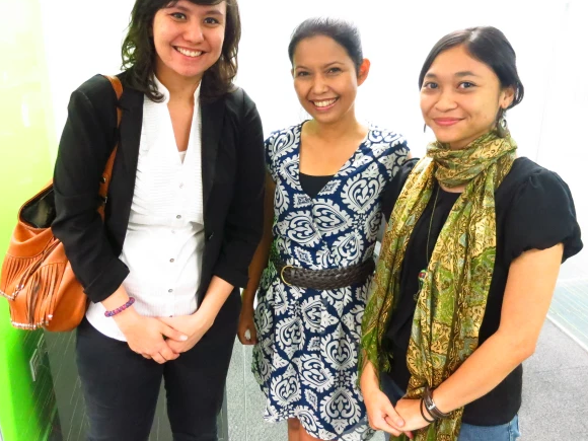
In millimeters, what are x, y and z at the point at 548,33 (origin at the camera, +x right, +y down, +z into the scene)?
(1165, -855, 2250)

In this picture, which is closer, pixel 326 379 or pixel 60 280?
pixel 60 280

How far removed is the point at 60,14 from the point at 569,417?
2.47 meters

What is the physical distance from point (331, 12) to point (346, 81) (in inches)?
6.3

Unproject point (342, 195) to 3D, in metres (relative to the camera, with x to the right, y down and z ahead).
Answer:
(0.11, -0.06, 1.10)

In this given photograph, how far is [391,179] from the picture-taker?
114 cm

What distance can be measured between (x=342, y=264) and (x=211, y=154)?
40 cm

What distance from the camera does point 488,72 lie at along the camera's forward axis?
2.89 ft

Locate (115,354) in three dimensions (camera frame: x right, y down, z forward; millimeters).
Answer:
(-386, 288, 1036)

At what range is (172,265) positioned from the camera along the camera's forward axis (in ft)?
3.35

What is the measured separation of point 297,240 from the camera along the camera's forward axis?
1152 millimetres

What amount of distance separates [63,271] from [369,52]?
1.67 meters

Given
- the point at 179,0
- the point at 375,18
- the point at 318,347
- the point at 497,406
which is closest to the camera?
the point at 179,0

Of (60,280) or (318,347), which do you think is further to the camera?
(318,347)

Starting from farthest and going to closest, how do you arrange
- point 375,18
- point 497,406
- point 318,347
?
point 375,18 → point 318,347 → point 497,406

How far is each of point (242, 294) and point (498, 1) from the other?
1.82 m

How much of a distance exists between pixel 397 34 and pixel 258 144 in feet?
4.46

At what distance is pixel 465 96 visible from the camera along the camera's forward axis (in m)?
0.89

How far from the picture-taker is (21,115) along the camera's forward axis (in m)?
1.35

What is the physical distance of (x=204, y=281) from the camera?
3.50ft

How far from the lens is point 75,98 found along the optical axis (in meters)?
0.85

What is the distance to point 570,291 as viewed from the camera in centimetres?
275

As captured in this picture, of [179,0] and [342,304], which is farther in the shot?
[342,304]
